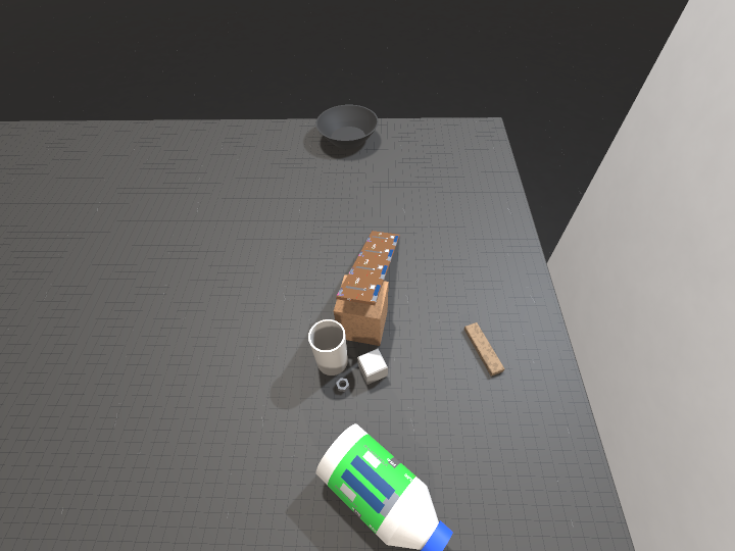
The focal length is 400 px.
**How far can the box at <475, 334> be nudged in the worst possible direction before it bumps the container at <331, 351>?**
About 14.7 centimeters.

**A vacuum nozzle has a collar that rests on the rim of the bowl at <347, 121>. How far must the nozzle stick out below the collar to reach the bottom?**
About 3.0 centimeters.

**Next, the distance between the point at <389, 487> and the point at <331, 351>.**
About 13.6 centimeters.

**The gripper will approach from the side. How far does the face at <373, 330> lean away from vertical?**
About 0 deg.

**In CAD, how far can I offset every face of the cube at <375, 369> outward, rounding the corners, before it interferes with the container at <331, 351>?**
About 1.3 centimeters.

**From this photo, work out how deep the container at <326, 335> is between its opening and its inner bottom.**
About 6.1 centimeters.

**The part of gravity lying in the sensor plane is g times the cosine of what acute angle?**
About 53 deg.

